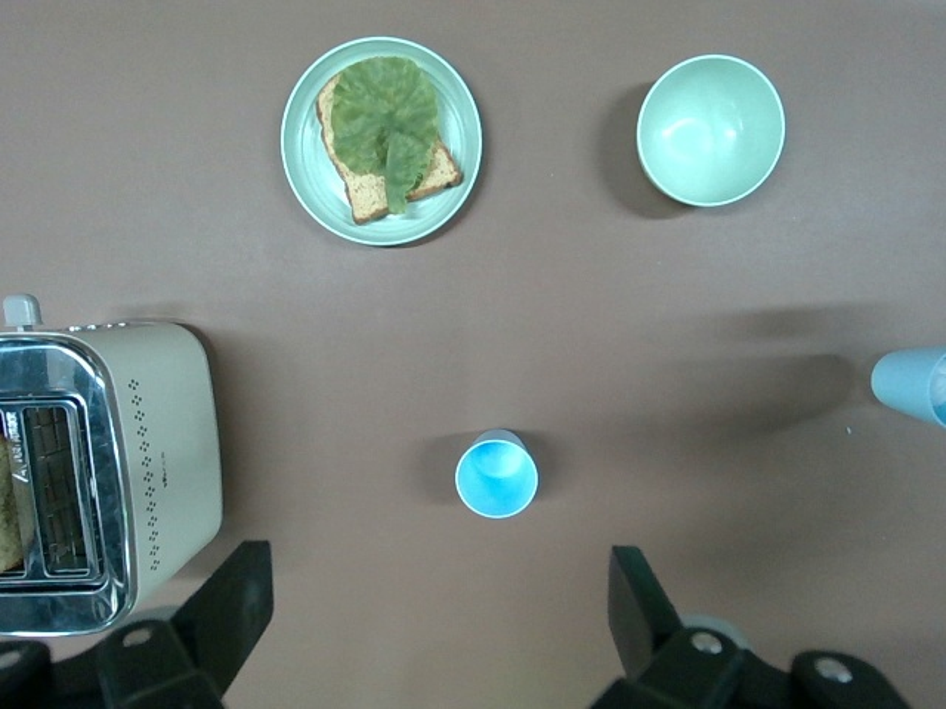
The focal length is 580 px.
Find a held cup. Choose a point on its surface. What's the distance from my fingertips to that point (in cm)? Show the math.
Where the fingertips would meet: pixel (441, 577), depth ≈ 16.4 cm
Held cup: pixel (914, 389), depth ≈ 51.0 cm
Forward = object depth - fingertip depth = 51.0 - 16.4 = 34.6 cm
Right of the fingertips ≈ 40.3 cm
Down from the fingertips ≈ -3.7 cm
Total distance = √(forward² + right² + down²) = √(34.6² + 40.3² + (-3.7)²) = 53.2 cm
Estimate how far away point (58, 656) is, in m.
0.662
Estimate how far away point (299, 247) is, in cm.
59.8
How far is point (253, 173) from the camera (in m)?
0.589
